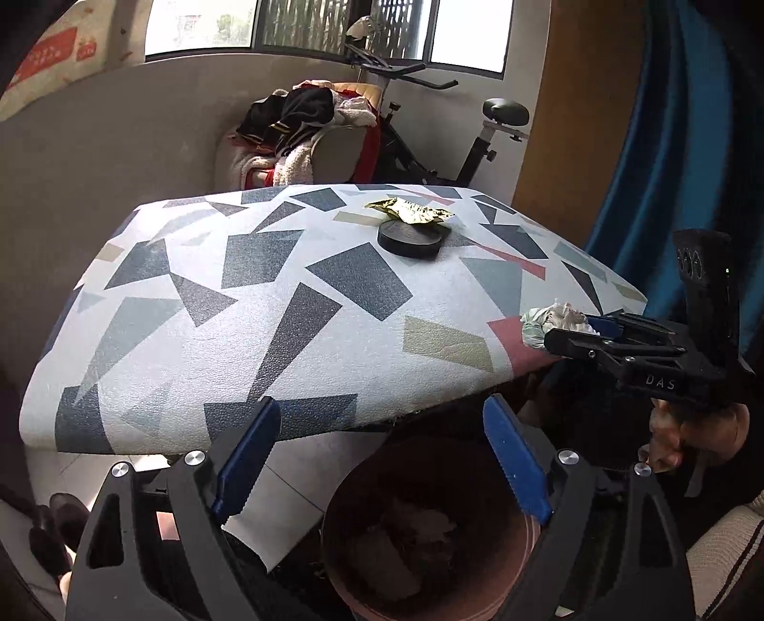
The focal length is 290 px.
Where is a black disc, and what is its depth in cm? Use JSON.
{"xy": [399, 238], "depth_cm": 39.2}
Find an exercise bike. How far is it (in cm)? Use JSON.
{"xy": [399, 165], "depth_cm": 131.7}
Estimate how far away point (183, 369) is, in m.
0.208
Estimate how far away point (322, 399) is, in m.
0.212
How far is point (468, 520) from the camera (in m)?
0.383
